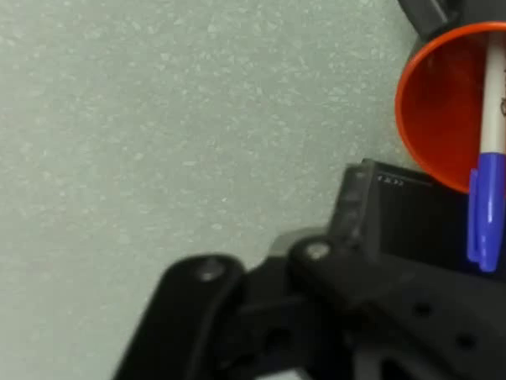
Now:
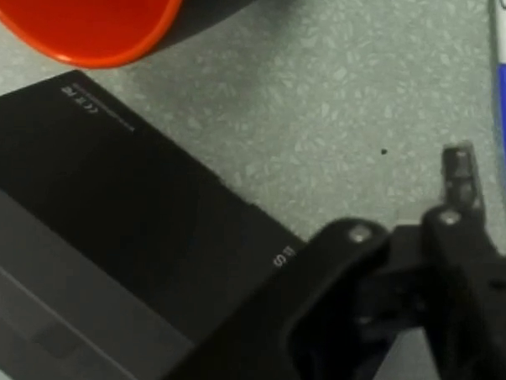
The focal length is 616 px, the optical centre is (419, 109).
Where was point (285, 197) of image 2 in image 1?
out of view
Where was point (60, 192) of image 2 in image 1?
[437, 245]
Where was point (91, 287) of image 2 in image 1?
[494, 297]
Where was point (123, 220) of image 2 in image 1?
hidden
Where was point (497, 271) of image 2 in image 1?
on the gripper
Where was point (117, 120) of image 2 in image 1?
[417, 183]
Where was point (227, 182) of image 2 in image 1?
out of view
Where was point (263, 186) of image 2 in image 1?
out of view
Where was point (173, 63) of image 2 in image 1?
hidden
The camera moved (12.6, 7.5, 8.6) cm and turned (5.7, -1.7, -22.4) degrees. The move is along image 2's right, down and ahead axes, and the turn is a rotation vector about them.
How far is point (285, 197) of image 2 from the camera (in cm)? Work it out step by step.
Match in image 1: out of view, so can't triangulate
Estimated depth ≈ 28.1 cm
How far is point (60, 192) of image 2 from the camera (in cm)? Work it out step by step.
Match in image 1: (437, 245)
Lens distortion: small
Corrected for the turn = (437, 245) rotated by (-5.7, 1.7, 22.4) degrees = (389, 309)
Disparity in x = 389 − 60 = 329 px
Pixels from centre = 389 − 419 = -30 px
Depth = (focal length × move right − pixels from centre × move ahead) ÷ disparity = (616 × 12.6 − (-30) × 8.6) ÷ 329 = (7761.6 − (-258)) ÷ 329 = 8019.6 ÷ 329 = 24.4 cm
